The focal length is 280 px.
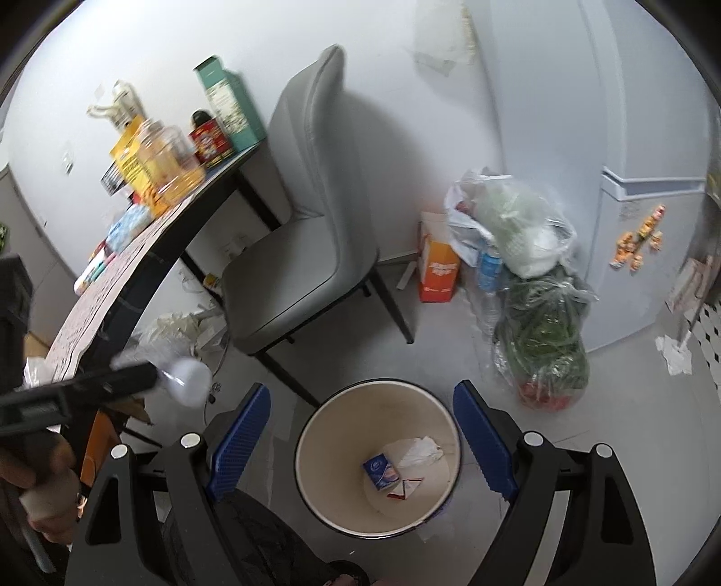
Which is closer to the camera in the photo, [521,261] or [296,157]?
[521,261]

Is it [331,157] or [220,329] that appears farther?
[220,329]

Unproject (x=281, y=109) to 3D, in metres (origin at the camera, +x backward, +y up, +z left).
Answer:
(-0.643, 0.593, 0.234)

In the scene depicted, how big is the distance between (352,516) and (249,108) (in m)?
1.055

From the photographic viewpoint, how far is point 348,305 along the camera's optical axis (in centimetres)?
114.4

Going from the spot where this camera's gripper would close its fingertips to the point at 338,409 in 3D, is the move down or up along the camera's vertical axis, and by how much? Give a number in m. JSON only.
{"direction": "down", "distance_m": 0.128}

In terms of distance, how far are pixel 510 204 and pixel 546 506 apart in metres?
0.645

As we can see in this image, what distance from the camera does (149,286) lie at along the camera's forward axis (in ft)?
1.023

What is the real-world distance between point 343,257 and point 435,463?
0.473 metres

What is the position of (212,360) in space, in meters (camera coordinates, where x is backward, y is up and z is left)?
(-1.247, -0.261, 0.754)

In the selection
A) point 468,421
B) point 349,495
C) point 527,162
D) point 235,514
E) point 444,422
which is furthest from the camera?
point 527,162

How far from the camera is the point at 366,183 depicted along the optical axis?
34.73 inches

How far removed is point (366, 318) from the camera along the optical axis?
1.071 metres

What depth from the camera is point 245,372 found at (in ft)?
3.668

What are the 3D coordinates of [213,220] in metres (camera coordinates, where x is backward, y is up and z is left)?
(-1.011, 0.375, 0.623)

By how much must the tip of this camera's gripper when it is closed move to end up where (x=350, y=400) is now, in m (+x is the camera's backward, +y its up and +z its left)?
(-0.305, -0.112, 0.018)

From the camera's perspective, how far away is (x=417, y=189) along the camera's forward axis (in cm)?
88.5

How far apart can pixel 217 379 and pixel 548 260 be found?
4.376ft

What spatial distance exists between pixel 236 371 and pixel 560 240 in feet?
4.170

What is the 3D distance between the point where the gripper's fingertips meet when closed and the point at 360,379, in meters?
0.805

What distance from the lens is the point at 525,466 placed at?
6.2cm

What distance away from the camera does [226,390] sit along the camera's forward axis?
43.04 inches

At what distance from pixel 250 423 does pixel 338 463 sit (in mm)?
441

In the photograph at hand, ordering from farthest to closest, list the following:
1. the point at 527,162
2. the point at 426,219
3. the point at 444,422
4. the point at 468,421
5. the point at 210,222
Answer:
the point at 210,222
the point at 426,219
the point at 527,162
the point at 444,422
the point at 468,421

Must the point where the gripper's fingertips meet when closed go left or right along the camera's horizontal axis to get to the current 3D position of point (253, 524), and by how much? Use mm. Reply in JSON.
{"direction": "left", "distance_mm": 141}

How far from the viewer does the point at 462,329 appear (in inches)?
35.49

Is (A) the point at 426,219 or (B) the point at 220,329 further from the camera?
(B) the point at 220,329
